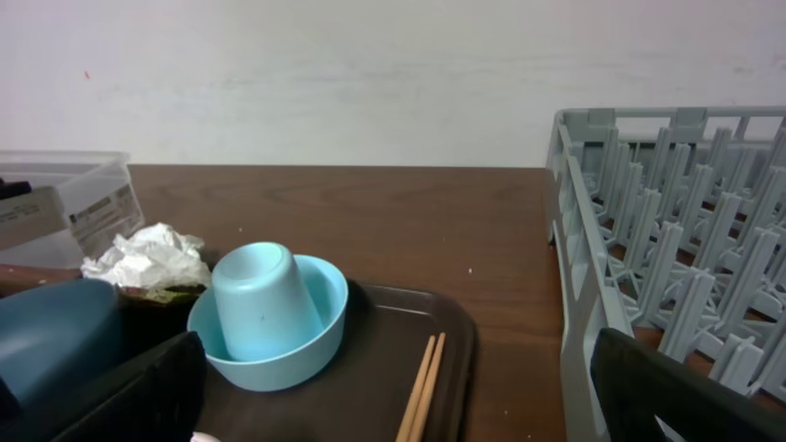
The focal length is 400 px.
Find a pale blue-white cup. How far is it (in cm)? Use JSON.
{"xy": [268, 317], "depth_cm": 26.4}
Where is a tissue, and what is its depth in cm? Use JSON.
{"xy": [151, 262], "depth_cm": 39.0}
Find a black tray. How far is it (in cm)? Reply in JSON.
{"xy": [345, 405], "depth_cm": 27.4}
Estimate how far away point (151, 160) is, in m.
0.741
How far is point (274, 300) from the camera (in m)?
0.262
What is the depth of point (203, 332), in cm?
28.8
